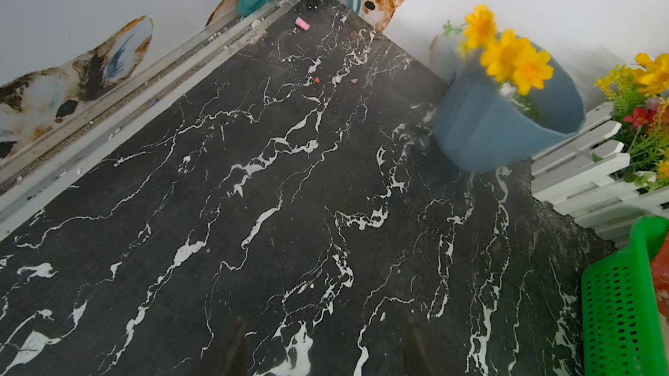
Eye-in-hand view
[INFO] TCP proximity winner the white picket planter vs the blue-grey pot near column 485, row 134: blue-grey pot
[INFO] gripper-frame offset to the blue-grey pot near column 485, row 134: 0.172 m to the right / 0.054 m down / 0.266 m forward
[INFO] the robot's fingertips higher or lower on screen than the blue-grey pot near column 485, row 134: lower
